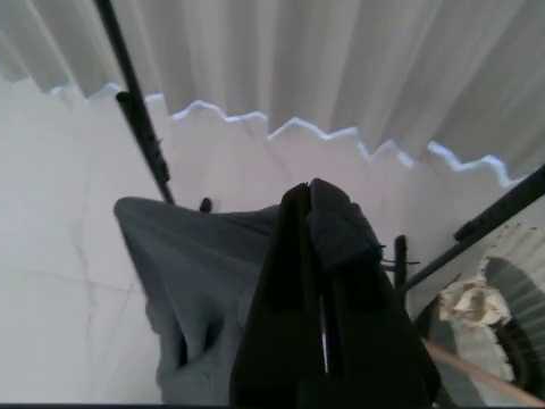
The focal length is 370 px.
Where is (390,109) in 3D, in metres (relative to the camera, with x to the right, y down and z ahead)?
(0.418, -0.335, 1.291)

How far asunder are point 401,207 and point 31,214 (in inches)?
53.41

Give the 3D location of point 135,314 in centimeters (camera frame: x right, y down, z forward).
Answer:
(-43.3, 35.0, 117.2)

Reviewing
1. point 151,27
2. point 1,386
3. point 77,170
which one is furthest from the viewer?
point 77,170

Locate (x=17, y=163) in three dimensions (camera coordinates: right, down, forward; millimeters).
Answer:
(-967, -158, 1407)

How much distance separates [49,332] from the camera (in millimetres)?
1132

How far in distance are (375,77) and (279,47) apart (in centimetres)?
34.1

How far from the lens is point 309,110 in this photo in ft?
4.78

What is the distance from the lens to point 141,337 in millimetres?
1139

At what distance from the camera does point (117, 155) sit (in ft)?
4.74

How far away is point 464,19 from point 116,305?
133.4cm

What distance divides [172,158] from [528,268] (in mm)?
1226

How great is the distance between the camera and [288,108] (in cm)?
144.2

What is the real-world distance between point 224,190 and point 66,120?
723mm

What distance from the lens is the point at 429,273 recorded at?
994mm

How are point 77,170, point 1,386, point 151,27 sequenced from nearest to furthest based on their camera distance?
point 1,386 → point 151,27 → point 77,170

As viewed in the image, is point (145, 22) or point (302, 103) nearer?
point (145, 22)

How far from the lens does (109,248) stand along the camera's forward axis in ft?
4.18

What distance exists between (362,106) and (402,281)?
65.4 centimetres

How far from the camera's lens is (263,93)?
1378mm

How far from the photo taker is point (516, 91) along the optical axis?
1140 mm

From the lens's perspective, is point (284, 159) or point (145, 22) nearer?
point (145, 22)

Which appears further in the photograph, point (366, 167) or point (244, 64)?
point (366, 167)
